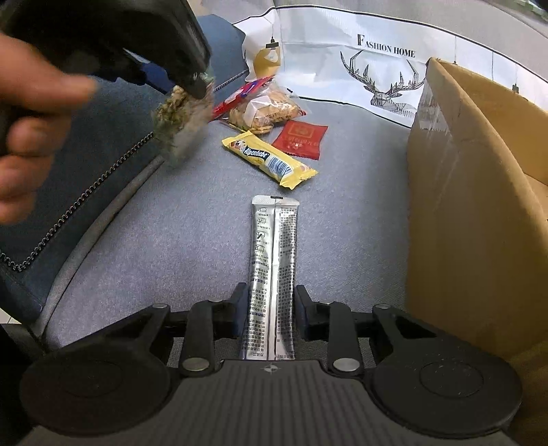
how far away is the yellow bar near <270, 161> from the camera in this shot
Answer in centimeters.
24.4 cm
Between the red-and-blue packet near <239, 96> and the open cardboard box near <462, 189>, which is at greater depth?
the red-and-blue packet
checking depth order, the long silver sachet near <274, 247> or the point at <384, 38> nearer the camera?
the long silver sachet near <274, 247>
Is it the red packet near <301, 138> or the blue cushion near <102, 154> that's closer to the camera?
the blue cushion
Ranking the grey sofa seat near <171, 240> and the white stag-print sheet near <376, 69> by distance from the camera, which comes out farther?
the white stag-print sheet
